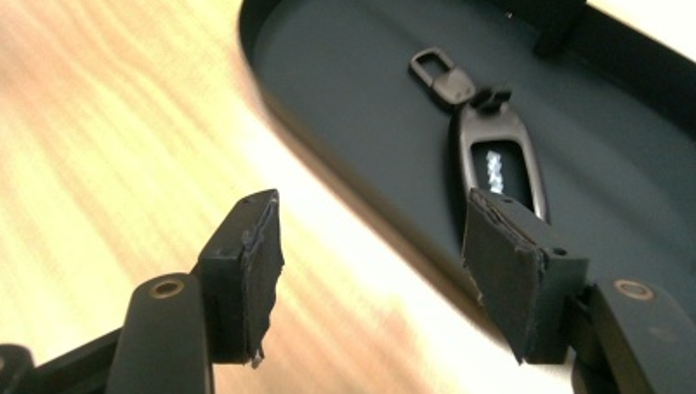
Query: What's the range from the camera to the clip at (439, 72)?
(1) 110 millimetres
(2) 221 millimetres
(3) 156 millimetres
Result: 2
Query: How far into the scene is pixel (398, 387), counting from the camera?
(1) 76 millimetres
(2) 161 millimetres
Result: 2
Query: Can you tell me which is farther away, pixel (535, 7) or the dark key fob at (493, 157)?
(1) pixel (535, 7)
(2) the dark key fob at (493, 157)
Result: 1
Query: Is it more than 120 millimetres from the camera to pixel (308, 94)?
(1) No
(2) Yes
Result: 2
